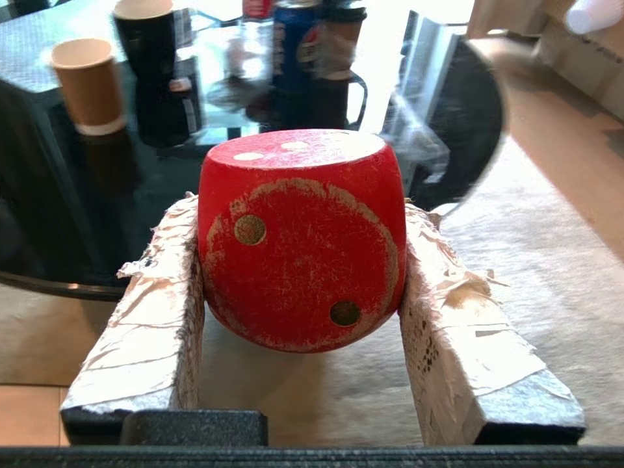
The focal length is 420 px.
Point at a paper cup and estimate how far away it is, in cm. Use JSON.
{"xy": [82, 62], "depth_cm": 44.9}
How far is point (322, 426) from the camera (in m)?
0.694
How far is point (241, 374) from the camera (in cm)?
75.3
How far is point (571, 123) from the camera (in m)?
1.340
